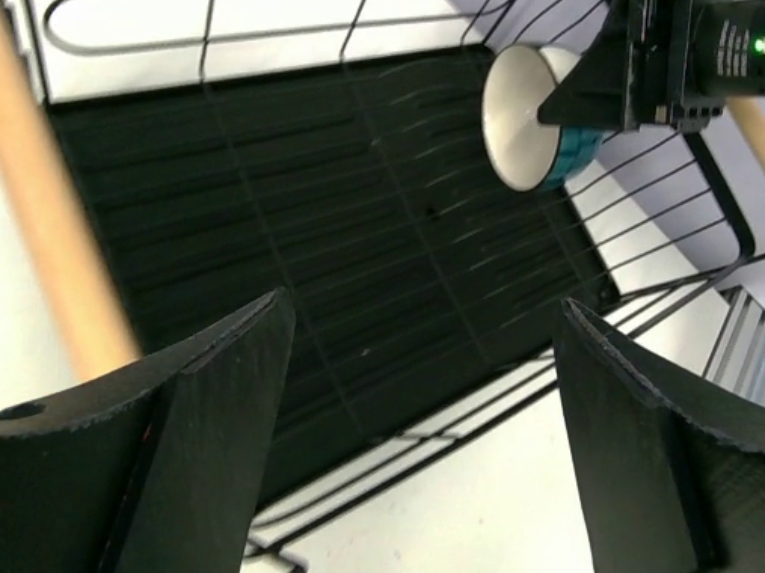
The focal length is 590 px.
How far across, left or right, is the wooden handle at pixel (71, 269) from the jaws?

5in left

